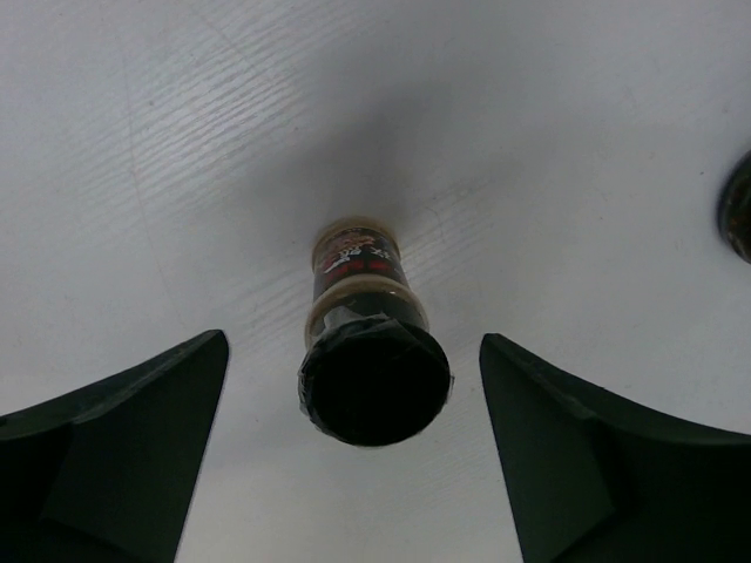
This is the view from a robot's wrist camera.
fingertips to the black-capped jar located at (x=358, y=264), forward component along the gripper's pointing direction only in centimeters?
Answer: 2.5
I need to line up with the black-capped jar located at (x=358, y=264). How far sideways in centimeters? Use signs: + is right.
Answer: 0.1
